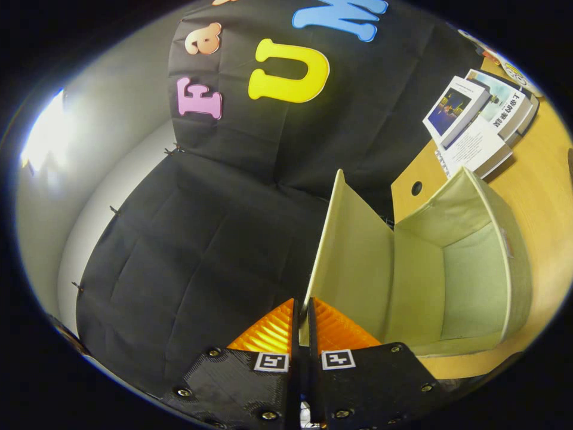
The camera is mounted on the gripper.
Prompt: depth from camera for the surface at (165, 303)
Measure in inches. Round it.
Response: 26

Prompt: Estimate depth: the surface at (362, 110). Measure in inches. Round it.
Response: 23

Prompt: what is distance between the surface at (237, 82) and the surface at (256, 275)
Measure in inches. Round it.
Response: 38

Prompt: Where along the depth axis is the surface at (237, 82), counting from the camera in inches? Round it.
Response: 25

